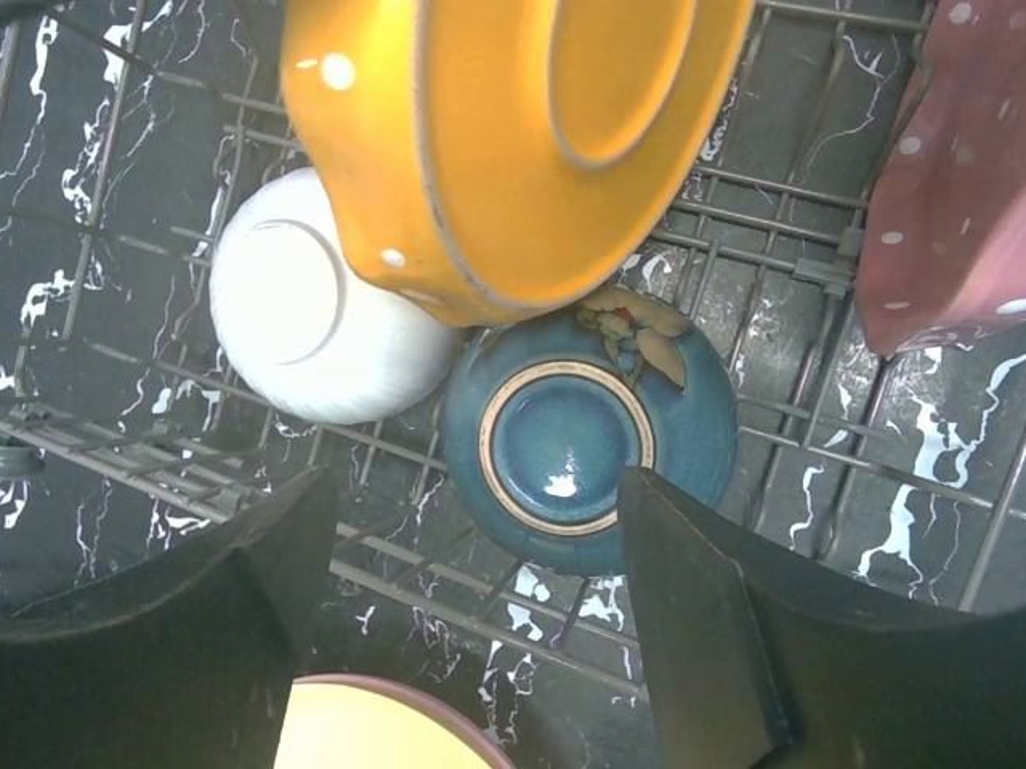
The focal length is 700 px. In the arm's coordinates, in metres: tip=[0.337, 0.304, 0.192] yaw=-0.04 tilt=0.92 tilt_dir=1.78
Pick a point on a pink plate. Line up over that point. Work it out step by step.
Pink plate: pixel (1020, 188)
Where the gripper would land: (560, 447)
Error right in the image ≈ 0.102 m
Error up in the image ≈ 0.055 m
Image right, in the arm's axes = (cos(yaw), sin(yaw)) = (cos(-0.04), sin(-0.04)) = (0.999, -0.040)
Image up, in the arm's axes = (-sin(yaw), cos(yaw)) = (0.040, 0.999)
Move = error right × image right + error up × image up = 0.102 × (0.999, -0.040) + 0.055 × (0.040, 0.999) = (0.104, 0.051) m
Goal = tip + move = (0.337, 0.304) + (0.104, 0.051) = (0.441, 0.355) m
Distance to move = √(0.104² + 0.051²) = 0.116 m
Lined up already (within 0.02 m)? 0.116 ≥ 0.02, so no
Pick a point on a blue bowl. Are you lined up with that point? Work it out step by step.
Blue bowl: pixel (590, 391)
Where the gripper would land: (560, 447)
Error right in the image ≈ 0.011 m
Error up in the image ≈ 0.018 m
Image right, in the arm's axes = (cos(yaw), sin(yaw)) = (cos(-0.04), sin(-0.04)) = (0.999, -0.040)
Image up, in the arm's axes = (-sin(yaw), cos(yaw)) = (0.040, 0.999)
Move = error right × image right + error up × image up = 0.011 × (0.999, -0.040) + 0.018 × (0.040, 0.999) = (0.012, 0.018) m
Goal = tip + move = (0.337, 0.304) + (0.012, 0.018) = (0.349, 0.322) m
Distance to move = √(0.012² + 0.018²) = 0.022 m
Lined up (within 0.02 m)? 0.022 ≥ 0.02, so no
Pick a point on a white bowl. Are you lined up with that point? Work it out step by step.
White bowl: pixel (335, 345)
Where the gripper would land: (560, 447)
Error right in the image ≈ -0.090 m
Error up in the image ≈ 0.037 m
Image right, in the arm's axes = (cos(yaw), sin(yaw)) = (cos(-0.04), sin(-0.04)) = (0.999, -0.040)
Image up, in the arm's axes = (-sin(yaw), cos(yaw)) = (0.040, 0.999)
Move = error right × image right + error up × image up = -0.090 × (0.999, -0.040) + 0.037 × (0.040, 0.999) = (-0.088, 0.041) m
Goal = tip + move = (0.337, 0.304) + (-0.088, 0.041) = (0.249, 0.345) m
Distance to move = √((-0.088)² + 0.041²) = 0.097 m
Lined up (within 0.02 m)? 0.097 ≥ 0.02, so no
